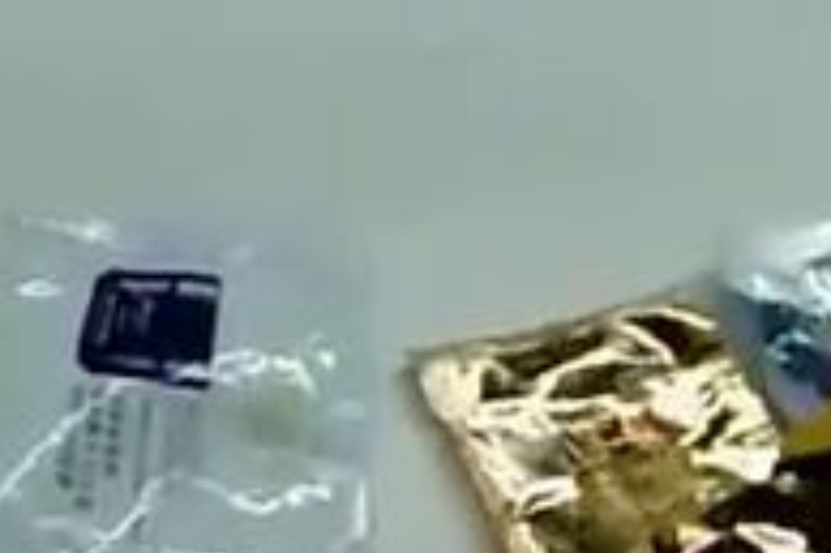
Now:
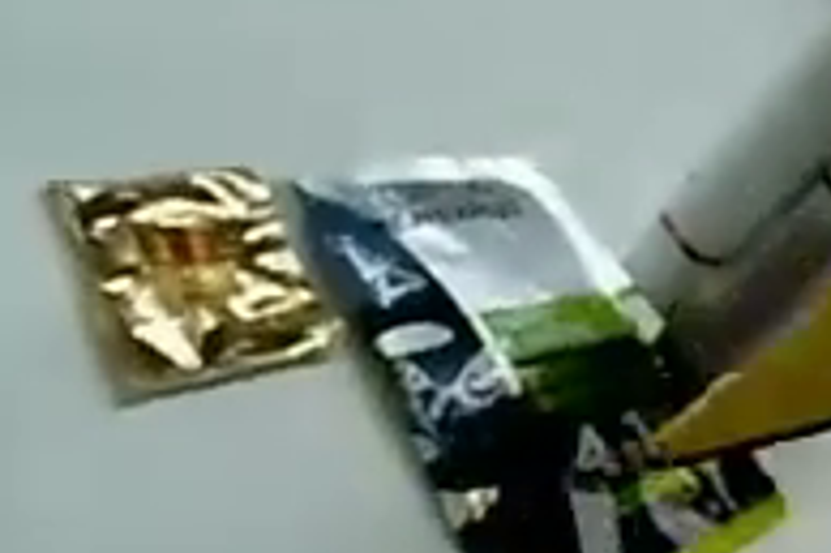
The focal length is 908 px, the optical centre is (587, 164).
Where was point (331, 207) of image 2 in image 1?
[772, 307]
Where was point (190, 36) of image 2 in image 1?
[533, 80]
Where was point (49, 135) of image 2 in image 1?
[377, 265]
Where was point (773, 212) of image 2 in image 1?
out of view
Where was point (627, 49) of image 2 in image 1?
out of view
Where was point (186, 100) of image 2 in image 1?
[553, 179]
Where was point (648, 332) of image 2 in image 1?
out of view
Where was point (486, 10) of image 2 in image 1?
out of view
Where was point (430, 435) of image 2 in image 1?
out of view
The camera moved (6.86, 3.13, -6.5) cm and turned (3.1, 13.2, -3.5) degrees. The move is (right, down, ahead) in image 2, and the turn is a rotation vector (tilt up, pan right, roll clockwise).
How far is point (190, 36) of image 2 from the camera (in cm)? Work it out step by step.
Same point in image 1: (533, 80)
Lens distortion: too large to triangulate
Estimated depth ≈ 27.8 cm
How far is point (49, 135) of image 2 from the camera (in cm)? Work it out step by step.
Same point in image 1: (377, 265)
Lens distortion: too large to triangulate
Estimated depth ≈ 21.3 cm
